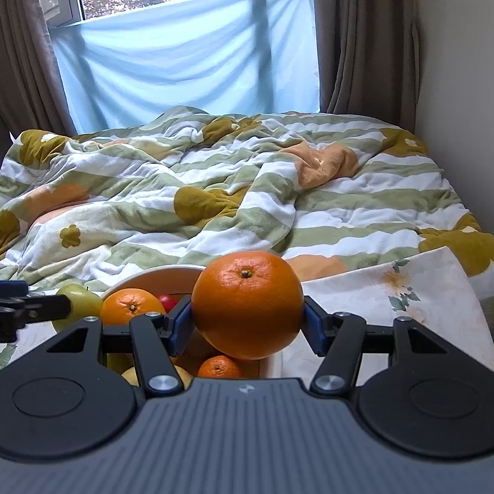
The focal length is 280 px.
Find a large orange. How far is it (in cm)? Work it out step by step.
Location: (246, 299)
Edge pixels: (191, 305), (303, 305)
Apparent size = 303 - 191 = 112 px
Actual size: about 4.7 cm
Distance = focal length * actual size / apparent size = 280 * 4.7 / 112 = 11.8 cm
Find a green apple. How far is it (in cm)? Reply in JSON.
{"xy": [86, 304], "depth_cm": 20.1}
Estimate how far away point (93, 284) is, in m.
0.534
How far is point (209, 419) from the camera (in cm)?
4.6
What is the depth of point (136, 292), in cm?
21.2
